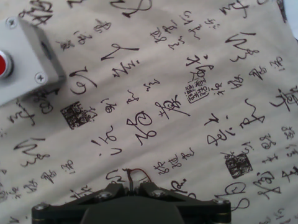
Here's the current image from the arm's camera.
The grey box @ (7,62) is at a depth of two hundred sixty-six millimetres.
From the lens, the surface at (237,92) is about three hundred seventy-eight millimetres away.
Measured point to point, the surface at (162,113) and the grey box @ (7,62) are one hundred ninety-seven millimetres apart.
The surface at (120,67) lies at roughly three hundred sixty-two millimetres from the camera.
